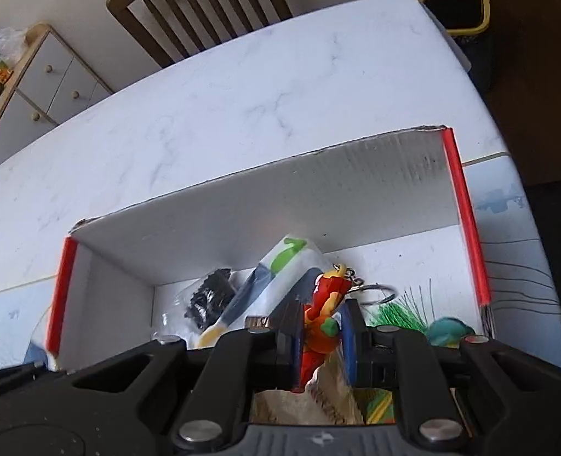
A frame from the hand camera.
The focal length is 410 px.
Measured from the camera, the red dragon keychain located at column 319, row 323 is 13.8 centimeters away.
Measured from the camera, the spot at column 124, row 144 is 51.0 centimeters away.
When the spot at column 262, row 87 and the spot at column 250, row 290 are compared by camera distance, the farther is the spot at column 262, row 87.
In camera coordinates, the spot at column 267, row 342 has a depth of 9.7 centimeters.
The segment joining the red dragon keychain located at column 319, row 323 and the spot at column 229, row 248 has a length of 17.3 centimeters.
The vector from the spot at column 262, row 87 to the spot at column 364, row 177 has a length of 25.2 centimeters.
The photo places the spot at column 60, row 26 at a depth of 109.5 centimeters.
Comparing the spot at column 364, row 177 with the spot at column 229, row 248, the nearer to the camera is the spot at column 364, row 177.
